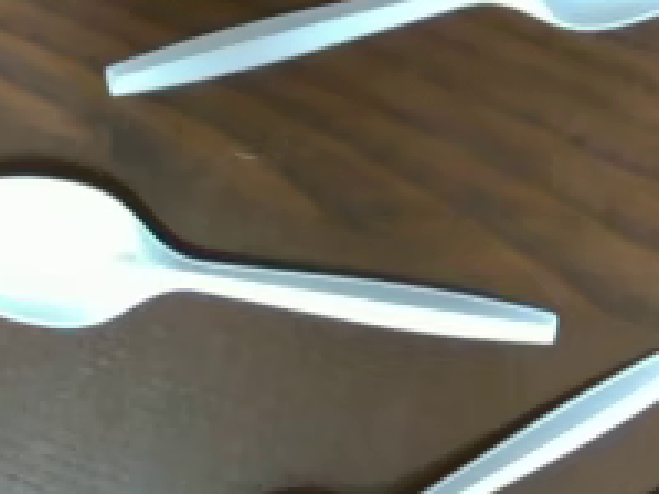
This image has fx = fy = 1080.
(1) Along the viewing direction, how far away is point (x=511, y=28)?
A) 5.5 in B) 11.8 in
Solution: B
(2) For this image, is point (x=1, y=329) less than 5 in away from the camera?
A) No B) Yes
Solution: A
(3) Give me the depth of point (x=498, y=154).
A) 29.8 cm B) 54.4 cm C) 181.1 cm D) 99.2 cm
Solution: A
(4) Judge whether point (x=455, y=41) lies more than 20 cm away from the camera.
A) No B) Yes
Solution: B
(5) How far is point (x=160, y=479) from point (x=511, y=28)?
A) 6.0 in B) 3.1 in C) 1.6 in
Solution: A
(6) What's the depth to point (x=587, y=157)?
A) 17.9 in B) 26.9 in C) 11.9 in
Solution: C
